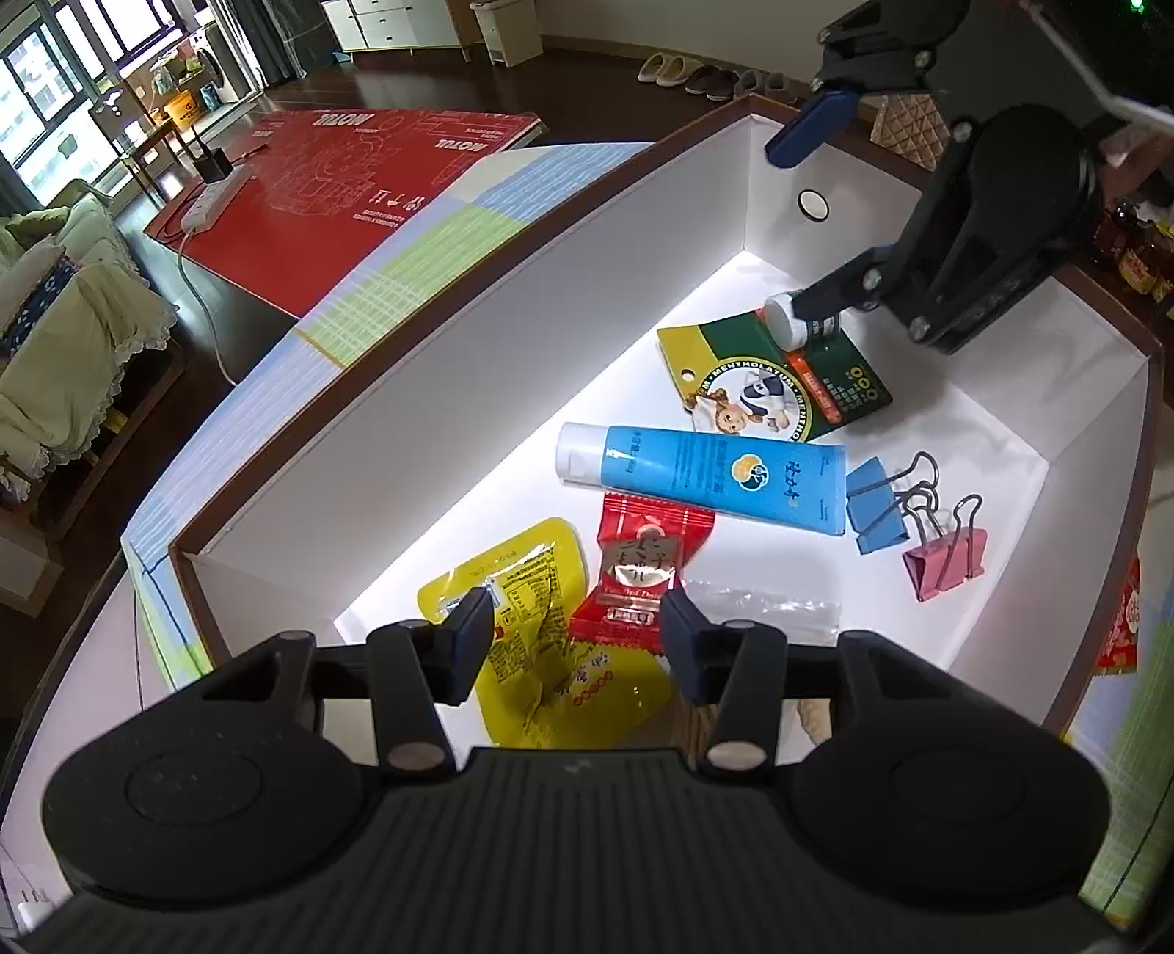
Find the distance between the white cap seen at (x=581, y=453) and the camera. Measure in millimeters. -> 252 mm.
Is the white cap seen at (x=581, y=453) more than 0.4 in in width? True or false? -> True.
